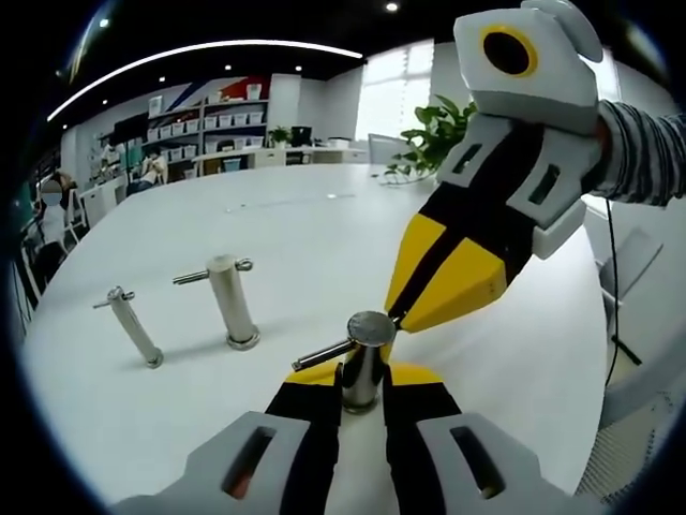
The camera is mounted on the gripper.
In camera coordinates, the surface at (423,349) has a depth of 0.5ft.
The surface at (332,217) lies at a distance from the surface at (172,280) of about 0.9ft.
Measured from the camera, the surface at (387,163) is 4.3ft away.
Comparing the surface at (324,106) with the surface at (391,112), the nearer to the camera is the surface at (391,112).
Measured from the camera, the surface at (172,280) is 0.6ft away.
The depth at the surface at (332,217) is 1.3ft.
Judging by eye, the surface at (222,122) is 11.5ft from the camera.
